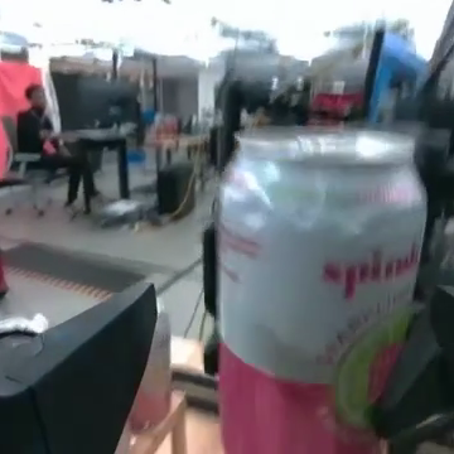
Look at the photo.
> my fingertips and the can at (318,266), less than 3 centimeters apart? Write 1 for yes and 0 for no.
1
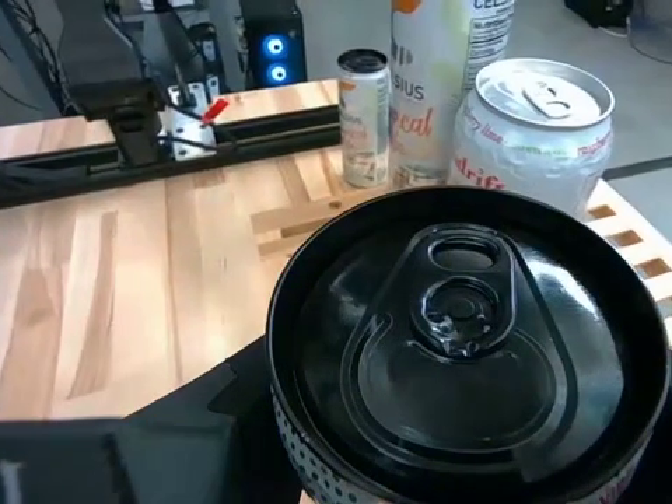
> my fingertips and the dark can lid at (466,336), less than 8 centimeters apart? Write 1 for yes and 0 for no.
1
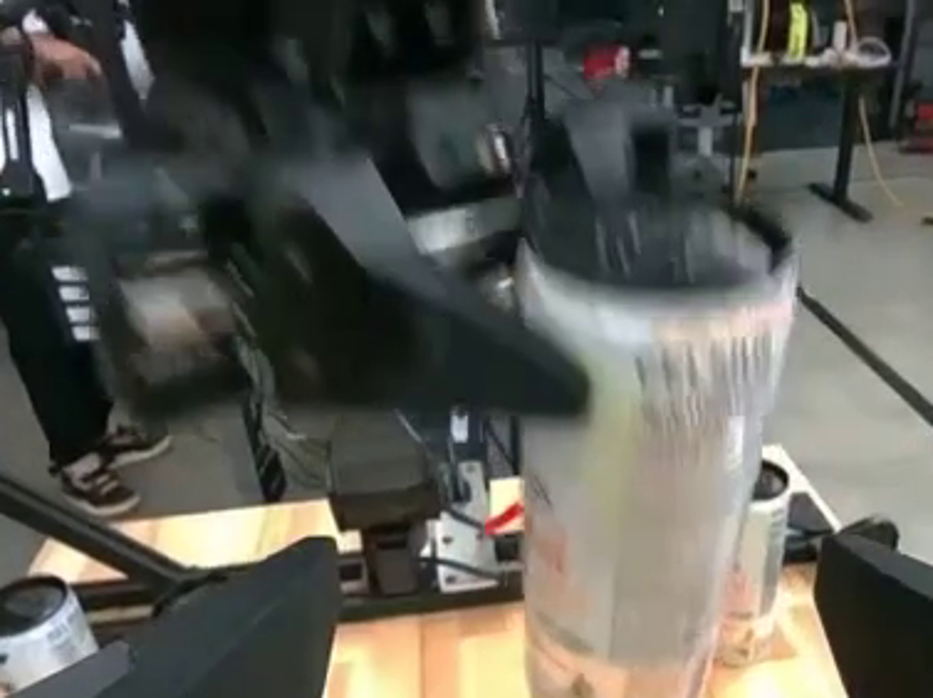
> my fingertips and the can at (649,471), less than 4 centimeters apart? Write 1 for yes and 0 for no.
0
